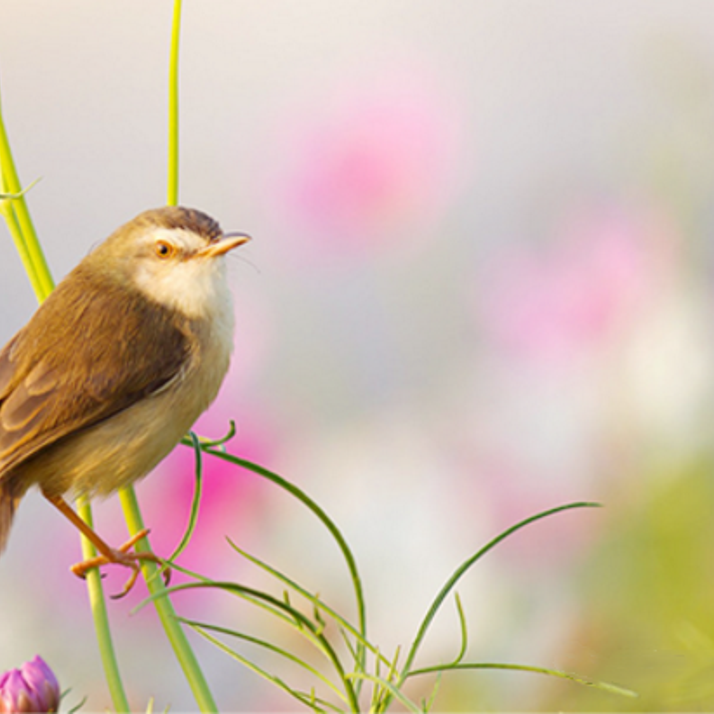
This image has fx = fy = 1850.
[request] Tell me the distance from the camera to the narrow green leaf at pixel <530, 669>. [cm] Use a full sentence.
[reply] The depth of the narrow green leaf at pixel <530, 669> is 32.8 centimetres.
